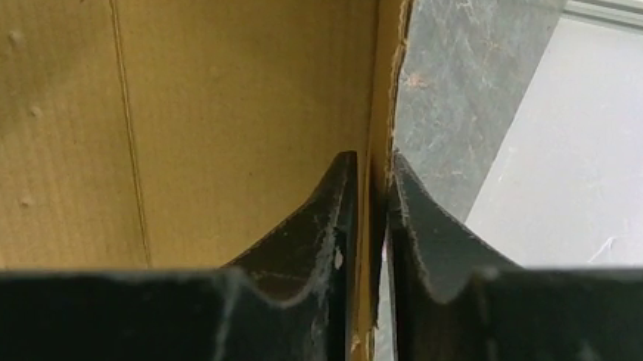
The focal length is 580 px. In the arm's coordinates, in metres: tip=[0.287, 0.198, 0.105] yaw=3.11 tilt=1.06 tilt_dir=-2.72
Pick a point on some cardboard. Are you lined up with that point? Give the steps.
Cardboard: at (155, 37)
Spot straight below the gripper: (204, 111)
Gap right in the image ~ -0.002 m
Gap up in the image ~ 0.022 m
Image right, in the arm's axes = (cos(yaw), sin(yaw)) = (cos(3.11), sin(3.11)) = (-1.000, 0.032)
Image up, in the arm's axes = (-sin(yaw), cos(yaw)) = (-0.032, -1.000)
Move = gap right * image right + gap up * image up = -0.002 * (-1.000, 0.032) + 0.022 * (-0.032, -1.000) = (0.001, -0.022) m
New position = tip + move = (0.287, 0.198) + (0.001, -0.022) = (0.288, 0.176) m
Length of the move = sqrt(0.001**2 + (-0.022)**2) = 0.022 m
Lined up (within 0.02 m)? 0.022 >= 0.02, so no
